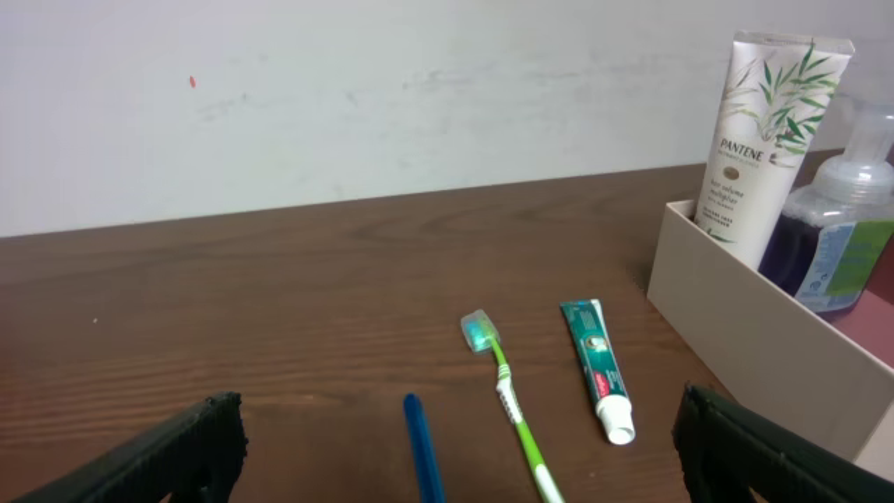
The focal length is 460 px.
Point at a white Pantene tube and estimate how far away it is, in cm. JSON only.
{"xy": [787, 67], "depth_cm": 25.9}
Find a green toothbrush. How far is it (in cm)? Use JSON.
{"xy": [479, 330], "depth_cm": 36.3}
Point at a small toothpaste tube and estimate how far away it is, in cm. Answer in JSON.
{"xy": [581, 312], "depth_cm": 36.7}
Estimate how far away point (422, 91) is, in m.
0.57
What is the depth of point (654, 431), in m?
0.29
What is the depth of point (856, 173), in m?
0.30
